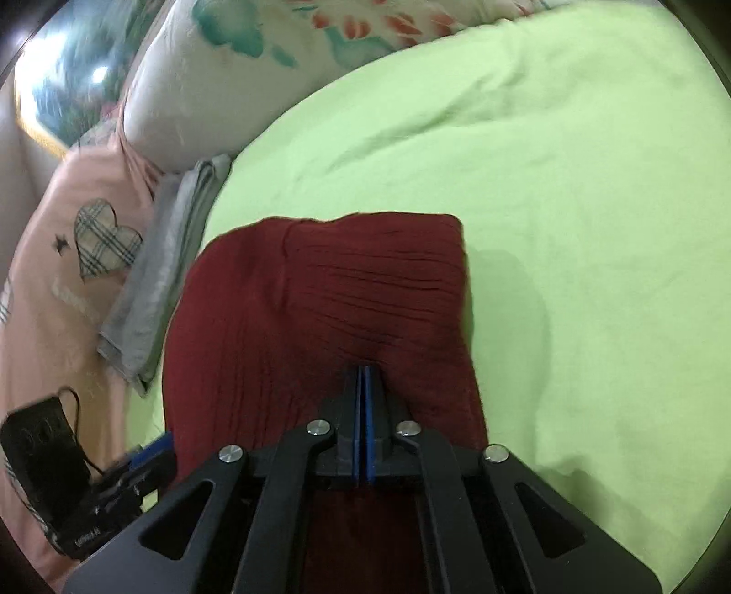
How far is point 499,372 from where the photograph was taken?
11.6 centimetres

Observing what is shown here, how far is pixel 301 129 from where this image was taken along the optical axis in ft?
1.117

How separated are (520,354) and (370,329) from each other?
0.071 meters

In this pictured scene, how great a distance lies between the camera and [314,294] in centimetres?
14.3

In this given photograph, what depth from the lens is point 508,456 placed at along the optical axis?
63 millimetres

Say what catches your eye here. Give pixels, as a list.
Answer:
- plaid heart (102, 242)

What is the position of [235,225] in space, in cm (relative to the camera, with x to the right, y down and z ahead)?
(-17.8, -10.6, 35.9)

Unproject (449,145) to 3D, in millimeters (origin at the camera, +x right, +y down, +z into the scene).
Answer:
(69, -123, 193)

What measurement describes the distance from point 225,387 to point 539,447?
15.0cm

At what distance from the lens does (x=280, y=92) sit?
36.2 cm

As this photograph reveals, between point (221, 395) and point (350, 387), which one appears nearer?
point (350, 387)

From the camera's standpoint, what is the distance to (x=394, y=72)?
0.261 m

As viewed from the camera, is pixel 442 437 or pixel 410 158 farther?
pixel 410 158

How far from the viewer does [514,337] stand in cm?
11.8

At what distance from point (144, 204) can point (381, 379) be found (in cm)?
76.2

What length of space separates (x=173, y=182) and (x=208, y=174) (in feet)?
0.554

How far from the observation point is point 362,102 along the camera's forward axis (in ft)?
0.900

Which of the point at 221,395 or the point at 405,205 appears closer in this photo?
the point at 221,395
